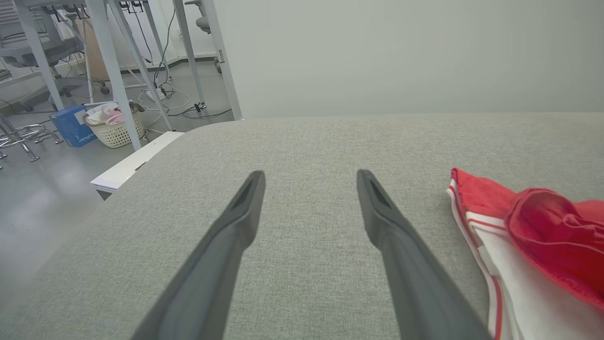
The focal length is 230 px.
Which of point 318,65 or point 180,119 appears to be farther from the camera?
point 180,119

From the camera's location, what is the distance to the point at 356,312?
0.173 m

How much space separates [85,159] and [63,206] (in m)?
0.406

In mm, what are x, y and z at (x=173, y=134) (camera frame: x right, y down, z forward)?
(-530, -109, 934)

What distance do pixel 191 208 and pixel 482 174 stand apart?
13.83 inches

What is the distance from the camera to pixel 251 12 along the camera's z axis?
582 millimetres

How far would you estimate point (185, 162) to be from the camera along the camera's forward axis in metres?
0.369

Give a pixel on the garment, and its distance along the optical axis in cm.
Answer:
[542, 222], 16.1 cm

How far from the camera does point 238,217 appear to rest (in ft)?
0.250

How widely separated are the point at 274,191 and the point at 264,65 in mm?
497

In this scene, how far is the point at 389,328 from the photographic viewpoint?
16.3cm

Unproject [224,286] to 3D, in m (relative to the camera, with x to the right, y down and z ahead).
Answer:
(-0.022, 0.036, 0.064)

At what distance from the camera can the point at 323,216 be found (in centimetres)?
24.3

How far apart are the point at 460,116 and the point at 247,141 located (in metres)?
0.383

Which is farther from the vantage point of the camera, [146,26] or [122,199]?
[146,26]

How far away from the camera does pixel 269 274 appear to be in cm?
20.3

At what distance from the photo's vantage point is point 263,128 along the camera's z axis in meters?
0.442

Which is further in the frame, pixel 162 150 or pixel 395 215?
pixel 162 150

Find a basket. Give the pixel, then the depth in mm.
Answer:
(115, 130), 1197 mm
